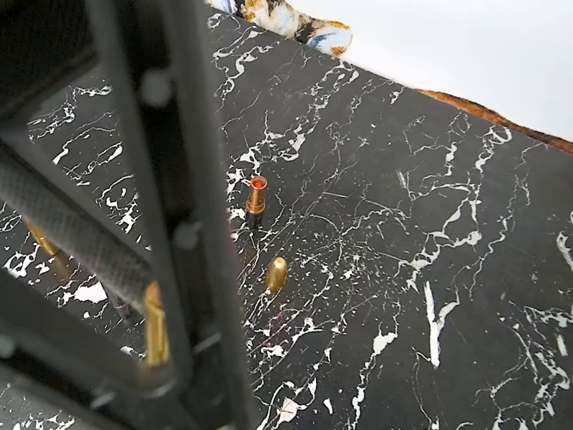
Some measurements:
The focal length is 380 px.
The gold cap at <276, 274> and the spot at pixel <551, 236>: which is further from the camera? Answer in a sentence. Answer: I think the spot at pixel <551, 236>.
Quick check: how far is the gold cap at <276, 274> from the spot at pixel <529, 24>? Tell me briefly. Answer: Straight line: 39.7 centimetres.
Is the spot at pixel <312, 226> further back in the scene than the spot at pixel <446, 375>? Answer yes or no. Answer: yes
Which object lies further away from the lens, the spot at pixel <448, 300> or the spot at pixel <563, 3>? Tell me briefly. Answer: The spot at pixel <563, 3>, I'd say.
